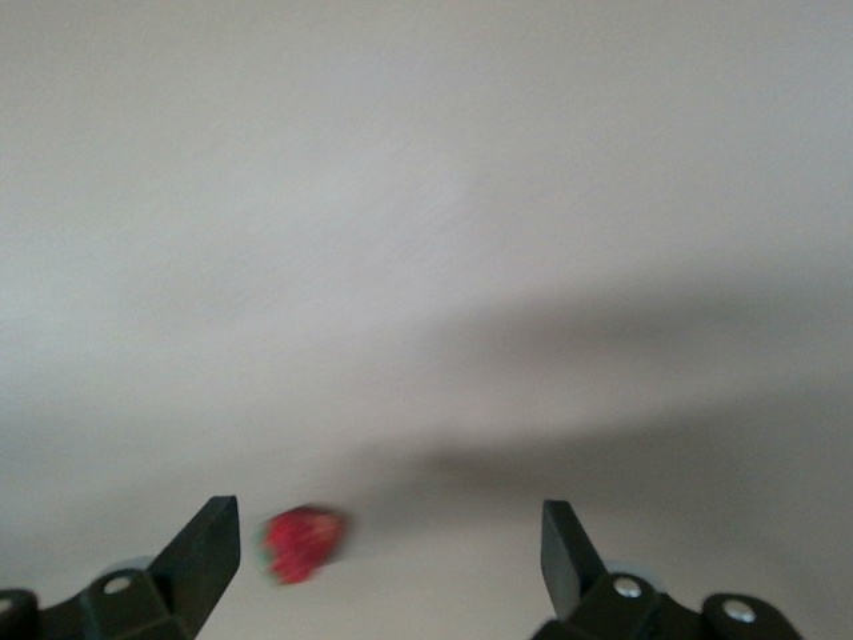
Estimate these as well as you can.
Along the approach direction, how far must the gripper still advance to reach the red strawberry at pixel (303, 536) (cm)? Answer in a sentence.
Along the tool axis, the red strawberry at pixel (303, 536) sits beyond the tool tip by 7.5 cm.
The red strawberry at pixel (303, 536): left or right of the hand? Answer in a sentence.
The red strawberry at pixel (303, 536) lies to the gripper's left.
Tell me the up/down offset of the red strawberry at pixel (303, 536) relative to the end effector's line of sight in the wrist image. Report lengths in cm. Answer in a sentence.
The TCP, moving up or down in the tool frame to center on the red strawberry at pixel (303, 536), needs to go 5.1 cm down.
